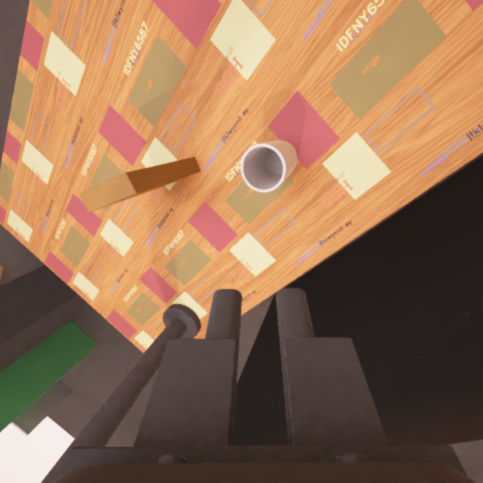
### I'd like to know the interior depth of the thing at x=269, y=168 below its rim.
about 86 millimetres

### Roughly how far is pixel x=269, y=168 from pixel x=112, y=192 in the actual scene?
about 207 millimetres

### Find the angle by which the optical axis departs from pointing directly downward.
about 33°

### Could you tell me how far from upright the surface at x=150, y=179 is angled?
about 0°

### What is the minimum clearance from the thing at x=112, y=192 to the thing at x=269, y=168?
about 106 millimetres

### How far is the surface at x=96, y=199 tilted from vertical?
about 90°

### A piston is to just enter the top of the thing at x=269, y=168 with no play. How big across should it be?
about 48 millimetres

